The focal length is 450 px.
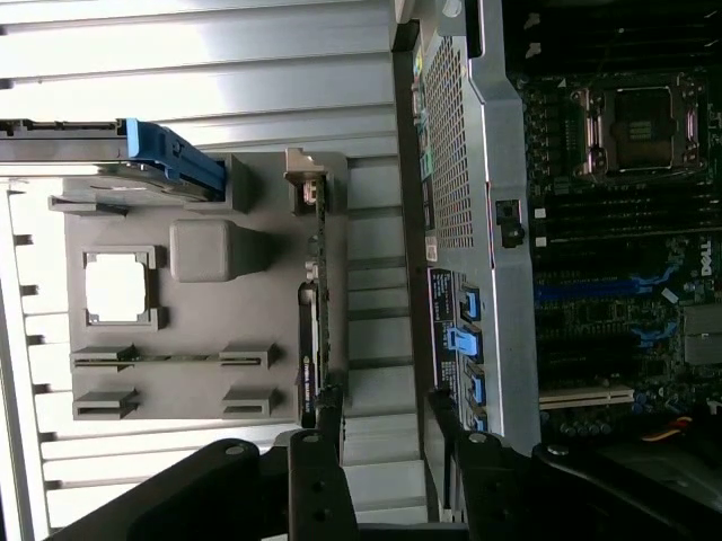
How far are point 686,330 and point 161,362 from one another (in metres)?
0.395

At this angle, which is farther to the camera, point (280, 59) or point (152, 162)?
point (280, 59)

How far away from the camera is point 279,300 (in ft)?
1.137

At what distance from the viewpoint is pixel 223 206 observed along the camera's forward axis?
0.302 m

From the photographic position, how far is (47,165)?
19.2 centimetres

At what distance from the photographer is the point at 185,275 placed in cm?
20.5

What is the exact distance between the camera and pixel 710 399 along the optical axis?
34.3 cm

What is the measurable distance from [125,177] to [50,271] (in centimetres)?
20.2

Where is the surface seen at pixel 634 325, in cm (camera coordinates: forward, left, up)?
(33.8, -21.1, -3.8)

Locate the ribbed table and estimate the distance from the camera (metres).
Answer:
[202, 56], 0.339 metres

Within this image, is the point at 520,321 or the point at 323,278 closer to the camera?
the point at 520,321

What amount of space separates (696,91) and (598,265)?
14.7 cm

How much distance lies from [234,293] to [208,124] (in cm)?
13.3

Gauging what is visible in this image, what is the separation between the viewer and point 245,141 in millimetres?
344

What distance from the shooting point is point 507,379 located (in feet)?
0.610

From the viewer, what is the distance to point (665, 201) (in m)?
0.330

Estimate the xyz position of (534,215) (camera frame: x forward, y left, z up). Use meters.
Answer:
(0.315, -0.124, 0.043)

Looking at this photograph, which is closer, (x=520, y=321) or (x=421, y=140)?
(x=520, y=321)
